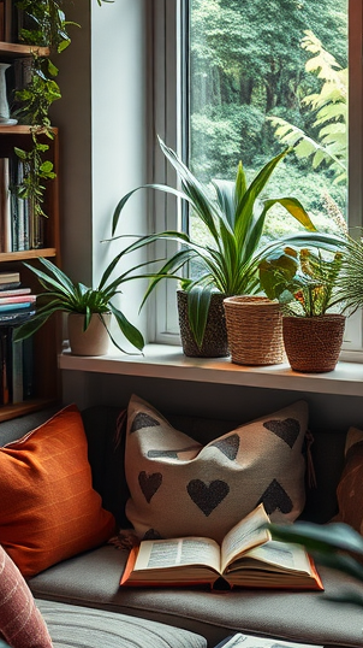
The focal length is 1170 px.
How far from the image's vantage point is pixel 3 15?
10.8 ft

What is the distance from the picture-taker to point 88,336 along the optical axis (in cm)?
333

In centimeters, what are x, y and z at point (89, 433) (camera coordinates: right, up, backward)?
(-27, -32, -338)

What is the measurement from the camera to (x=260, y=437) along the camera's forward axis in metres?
3.02

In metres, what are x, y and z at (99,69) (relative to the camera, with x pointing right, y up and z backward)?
(-0.24, 0.74, -3.39)

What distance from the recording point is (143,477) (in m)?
3.05

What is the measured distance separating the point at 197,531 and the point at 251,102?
4.22 ft

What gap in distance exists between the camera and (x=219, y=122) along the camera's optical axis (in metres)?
3.52

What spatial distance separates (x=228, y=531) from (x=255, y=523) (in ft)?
0.35

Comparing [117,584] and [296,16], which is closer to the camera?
[117,584]

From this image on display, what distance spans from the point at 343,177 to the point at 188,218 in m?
0.55

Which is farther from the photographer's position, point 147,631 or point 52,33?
point 52,33

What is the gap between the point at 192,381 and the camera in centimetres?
335

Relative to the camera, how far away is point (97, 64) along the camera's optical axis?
133 inches

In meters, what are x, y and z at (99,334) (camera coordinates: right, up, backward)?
(-0.24, -0.03, -3.34)

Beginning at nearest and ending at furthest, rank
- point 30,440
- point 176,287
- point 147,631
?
point 147,631 → point 30,440 → point 176,287

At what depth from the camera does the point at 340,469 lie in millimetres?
3073

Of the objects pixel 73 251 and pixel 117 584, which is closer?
pixel 117 584

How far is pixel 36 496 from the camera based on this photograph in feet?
9.53

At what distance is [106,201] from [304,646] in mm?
1545

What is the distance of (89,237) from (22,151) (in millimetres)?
343

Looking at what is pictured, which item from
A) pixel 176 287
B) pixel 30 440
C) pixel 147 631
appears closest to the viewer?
pixel 147 631

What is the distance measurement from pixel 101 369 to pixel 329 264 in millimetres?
740
